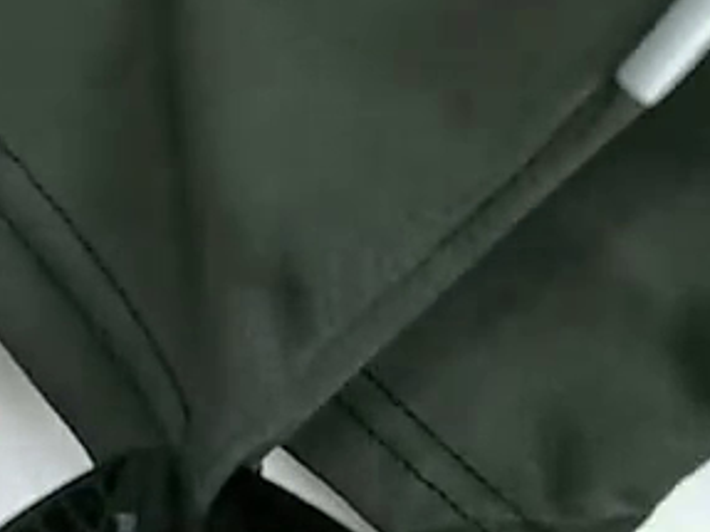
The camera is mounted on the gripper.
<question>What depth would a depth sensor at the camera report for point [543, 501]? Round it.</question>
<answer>7 in</answer>
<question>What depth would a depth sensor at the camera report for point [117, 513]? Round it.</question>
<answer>5 in</answer>
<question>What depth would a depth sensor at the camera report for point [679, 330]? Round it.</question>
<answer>7 in</answer>
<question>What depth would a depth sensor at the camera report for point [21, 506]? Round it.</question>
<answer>8 in</answer>
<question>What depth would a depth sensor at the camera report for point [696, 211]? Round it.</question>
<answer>7 in</answer>
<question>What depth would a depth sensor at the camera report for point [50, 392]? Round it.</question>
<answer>7 in</answer>
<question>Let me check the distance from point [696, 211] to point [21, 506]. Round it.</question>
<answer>5 in</answer>
